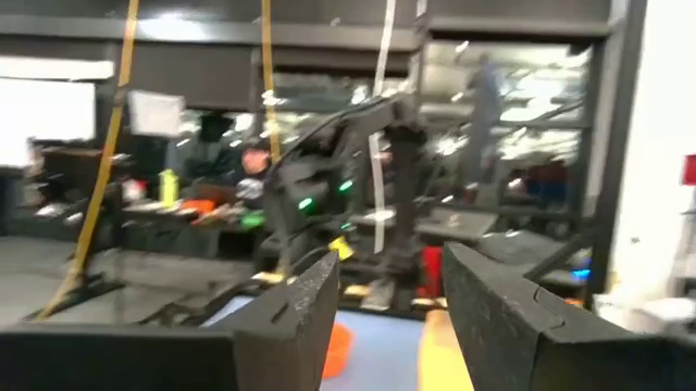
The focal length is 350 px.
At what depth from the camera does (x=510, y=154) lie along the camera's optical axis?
9.691 feet

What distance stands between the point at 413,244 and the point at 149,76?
324.5 centimetres

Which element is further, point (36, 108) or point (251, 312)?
point (36, 108)

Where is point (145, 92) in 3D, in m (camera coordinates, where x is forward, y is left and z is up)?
(3.095, 1.829, 0.944)

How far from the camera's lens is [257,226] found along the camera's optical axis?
218.0cm

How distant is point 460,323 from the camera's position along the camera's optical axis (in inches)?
3.54

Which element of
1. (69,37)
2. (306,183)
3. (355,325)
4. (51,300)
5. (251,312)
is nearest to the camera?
(251,312)

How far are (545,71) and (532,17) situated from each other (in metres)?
0.593

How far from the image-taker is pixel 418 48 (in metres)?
2.722

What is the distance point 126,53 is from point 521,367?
3439mm

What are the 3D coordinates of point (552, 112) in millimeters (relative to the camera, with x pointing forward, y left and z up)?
(2842, -1639, 707)

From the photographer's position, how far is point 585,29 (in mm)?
2341

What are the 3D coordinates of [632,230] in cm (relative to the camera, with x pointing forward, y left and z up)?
(229.1, -184.8, -20.8)

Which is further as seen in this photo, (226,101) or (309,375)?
(226,101)

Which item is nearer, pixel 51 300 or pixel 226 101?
pixel 51 300

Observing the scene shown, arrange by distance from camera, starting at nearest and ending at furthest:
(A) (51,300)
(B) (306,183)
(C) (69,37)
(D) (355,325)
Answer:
1. (B) (306,183)
2. (D) (355,325)
3. (A) (51,300)
4. (C) (69,37)

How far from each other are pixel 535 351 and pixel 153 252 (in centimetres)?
395.7

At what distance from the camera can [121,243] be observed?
288.3 cm

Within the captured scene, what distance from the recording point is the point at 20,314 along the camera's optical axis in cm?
224.4

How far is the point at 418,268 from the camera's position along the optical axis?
718mm

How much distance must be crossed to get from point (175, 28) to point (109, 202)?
5.491 feet

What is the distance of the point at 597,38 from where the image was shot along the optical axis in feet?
7.827

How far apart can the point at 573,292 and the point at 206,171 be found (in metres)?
3.091
